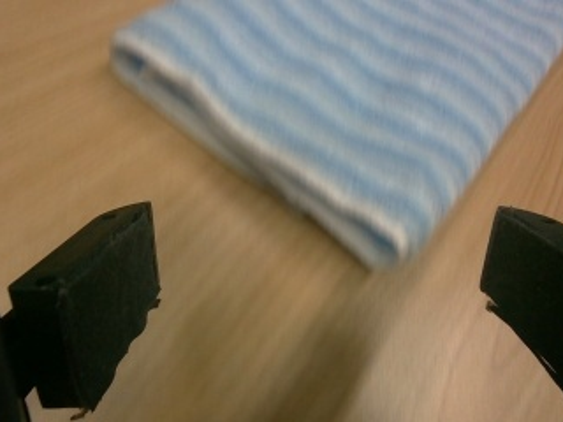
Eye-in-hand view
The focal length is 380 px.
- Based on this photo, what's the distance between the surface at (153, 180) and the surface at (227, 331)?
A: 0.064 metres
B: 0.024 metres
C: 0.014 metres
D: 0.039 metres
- A
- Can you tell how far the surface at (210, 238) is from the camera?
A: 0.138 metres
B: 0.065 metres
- A
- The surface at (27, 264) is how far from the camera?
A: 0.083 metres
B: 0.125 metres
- B
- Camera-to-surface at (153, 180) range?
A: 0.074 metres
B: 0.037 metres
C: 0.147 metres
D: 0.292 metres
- C
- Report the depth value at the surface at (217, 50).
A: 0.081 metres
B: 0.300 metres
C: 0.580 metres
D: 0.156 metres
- D
